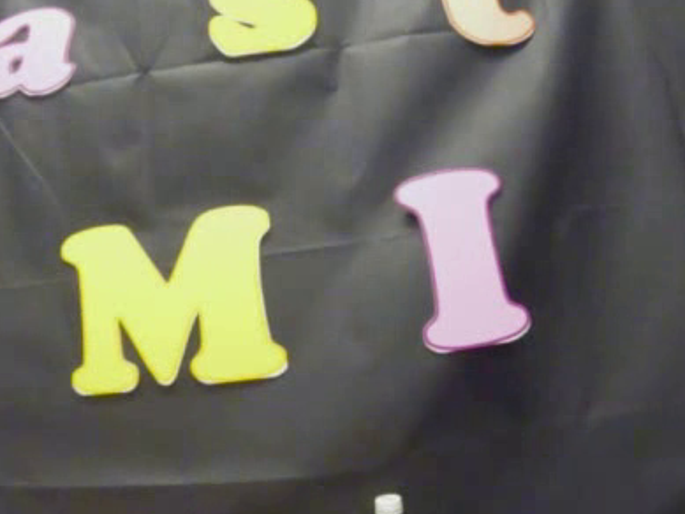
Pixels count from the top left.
Q: Say the depth of point (x=242, y=317). [m] Digits only.
A: 0.817
Q: What is the depth value of point (x=361, y=208) (m)? Digits only.
A: 0.845
Q: What depth would a depth sensor at the camera report for point (x=643, y=9) (m)? Digits only.
A: 0.857
Q: Tell me the distance from the camera to point (x=428, y=395). [m] Digits only.
A: 0.783
Q: Any idea how far point (x=428, y=395) is from point (x=206, y=155) (m)? Digits only.
A: 0.534
Q: What's the distance from my viewpoint to point (x=150, y=247) (m)? Digits only.
A: 0.838
Q: From where this photo was taken, how far away is point (x=675, y=41) (m)? Digits only.
A: 0.799
